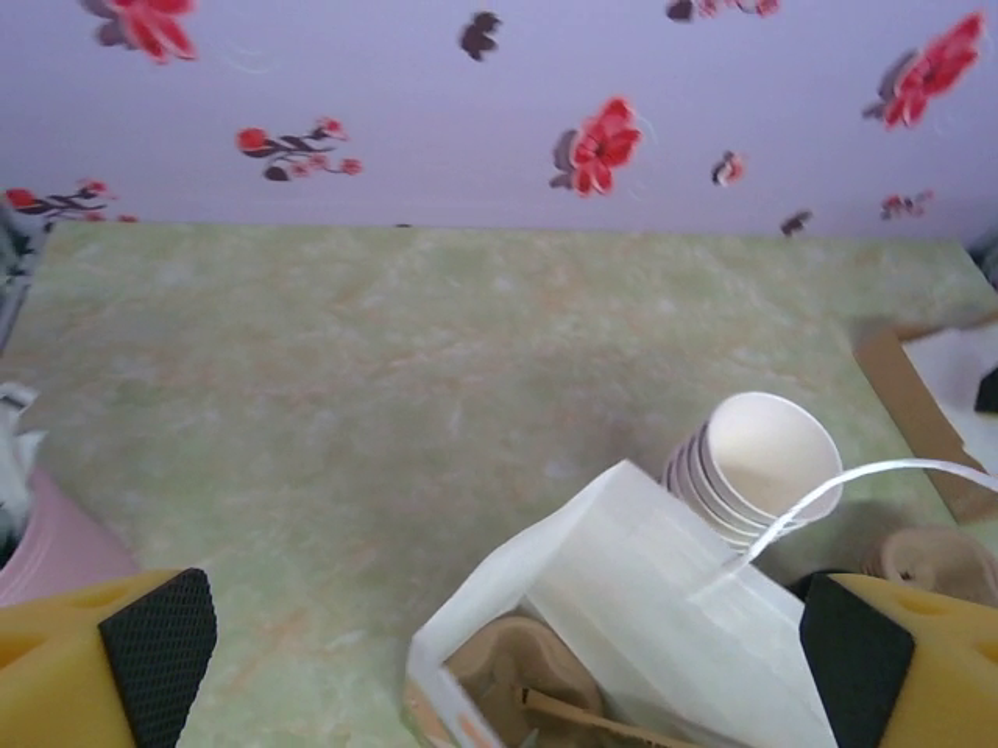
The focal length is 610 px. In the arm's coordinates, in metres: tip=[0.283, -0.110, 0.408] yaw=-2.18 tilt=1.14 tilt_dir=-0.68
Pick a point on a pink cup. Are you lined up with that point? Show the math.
Pink cup: pixel (64, 553)
Going straight down, the gripper lands at: (439, 700)
Offset right in the picture ≈ -0.209 m
Offset up in the picture ≈ 0.082 m
Picture right, in the arm's axes = (cos(yaw), sin(yaw)) = (cos(-2.18), sin(-2.18)) = (-0.572, -0.820)
Picture up, in the arm's axes = (-sin(yaw), cos(yaw)) = (0.820, -0.572)
Move = offset right × picture right + offset up × picture up = -0.209 × (-0.572, -0.820) + 0.082 × (0.820, -0.572) = (0.187, 0.124) m
Goal = tip + move = (0.283, -0.110) + (0.187, 0.124) = (0.470, 0.014) m
Length of the move = √(0.187² + 0.124²) = 0.224 m
Lined up (within 0.02 m)? 0.224 ≥ 0.02, so no
